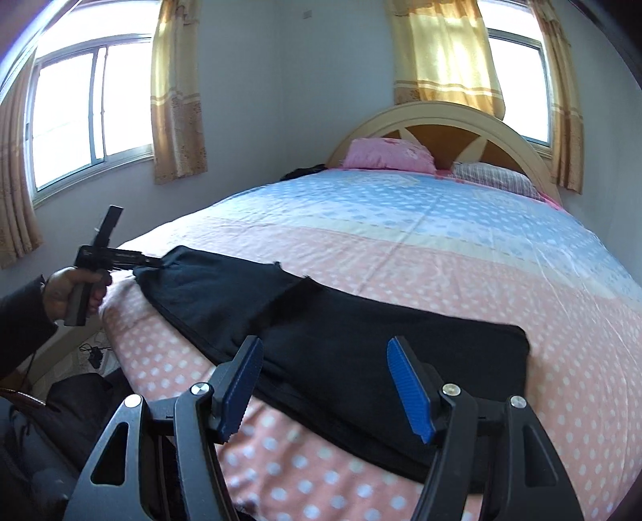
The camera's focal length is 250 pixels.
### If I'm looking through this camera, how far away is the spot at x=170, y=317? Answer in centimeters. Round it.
28 cm

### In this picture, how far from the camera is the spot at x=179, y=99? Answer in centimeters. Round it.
102 cm

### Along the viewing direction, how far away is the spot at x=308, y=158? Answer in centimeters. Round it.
208 cm

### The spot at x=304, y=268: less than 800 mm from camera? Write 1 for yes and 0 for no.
1

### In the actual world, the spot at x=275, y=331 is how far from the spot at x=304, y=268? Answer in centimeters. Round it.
15 cm

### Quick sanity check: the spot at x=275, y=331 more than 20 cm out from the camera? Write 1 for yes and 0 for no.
1

